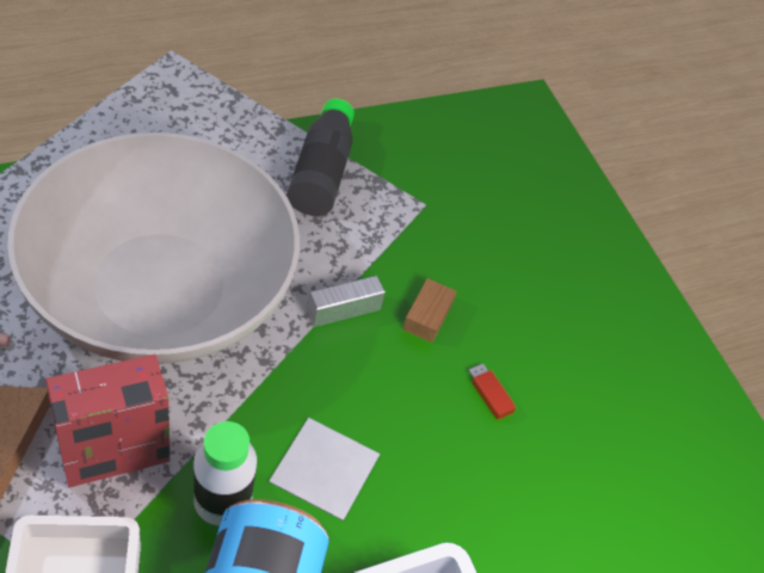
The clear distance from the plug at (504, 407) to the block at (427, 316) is 1.6 in.
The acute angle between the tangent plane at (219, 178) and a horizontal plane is 56°.
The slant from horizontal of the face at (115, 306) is 0°.
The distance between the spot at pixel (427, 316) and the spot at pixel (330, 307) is 3.3 in.
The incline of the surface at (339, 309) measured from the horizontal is 89°.
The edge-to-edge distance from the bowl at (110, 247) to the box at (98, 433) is 0.6 in.
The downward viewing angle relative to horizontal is 52°.
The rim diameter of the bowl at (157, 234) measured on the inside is 8.4 in.
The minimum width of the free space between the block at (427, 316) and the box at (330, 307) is 1.0 in.
